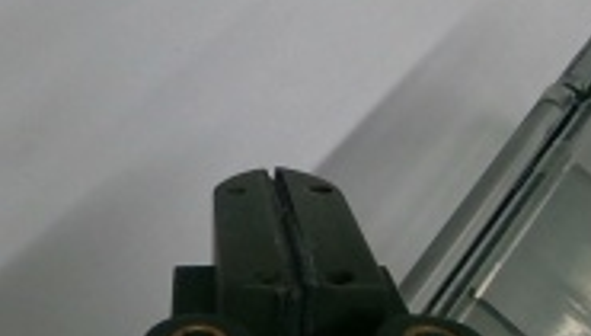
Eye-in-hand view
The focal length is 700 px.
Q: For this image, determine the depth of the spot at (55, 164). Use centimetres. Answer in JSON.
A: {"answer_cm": 14.6}
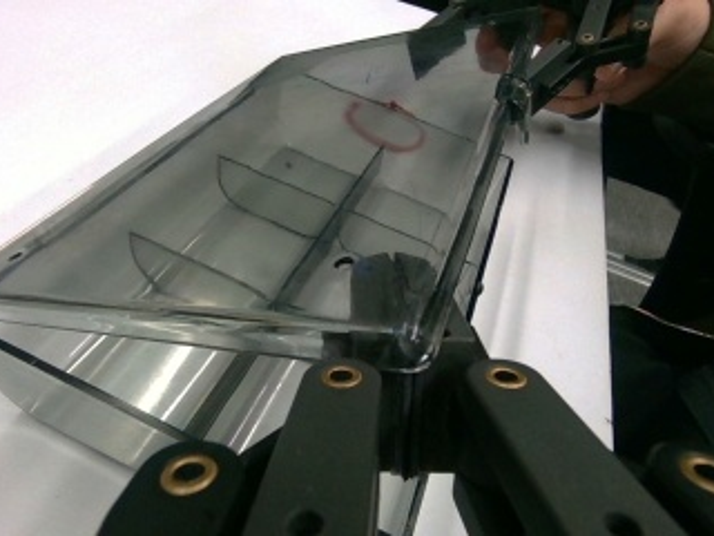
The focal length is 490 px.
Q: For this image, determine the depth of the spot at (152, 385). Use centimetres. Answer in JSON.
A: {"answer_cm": 16.4}
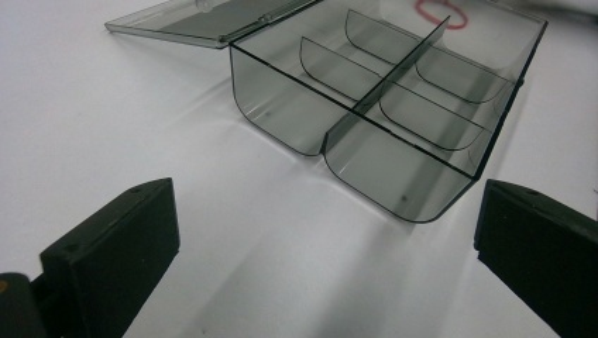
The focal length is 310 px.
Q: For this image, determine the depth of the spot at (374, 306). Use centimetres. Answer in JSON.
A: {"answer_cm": 12.5}
